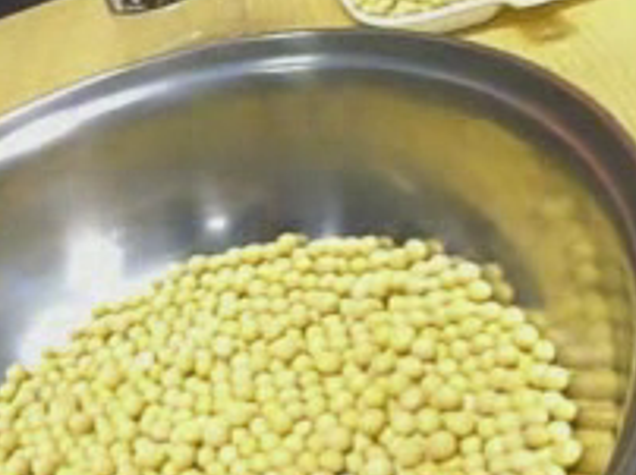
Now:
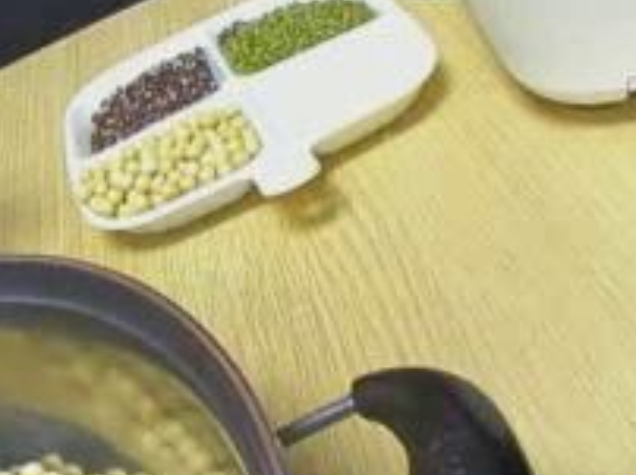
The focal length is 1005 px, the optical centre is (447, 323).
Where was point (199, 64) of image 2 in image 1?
out of view
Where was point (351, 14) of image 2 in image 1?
out of view
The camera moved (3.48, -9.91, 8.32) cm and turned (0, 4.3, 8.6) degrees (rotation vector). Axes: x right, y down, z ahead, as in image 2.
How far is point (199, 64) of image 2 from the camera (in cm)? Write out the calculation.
In image 1: out of view, so can't triangulate
Depth ≈ 41.3 cm
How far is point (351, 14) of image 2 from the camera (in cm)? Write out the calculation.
In image 1: out of view, so can't triangulate
Depth ≈ 39.9 cm
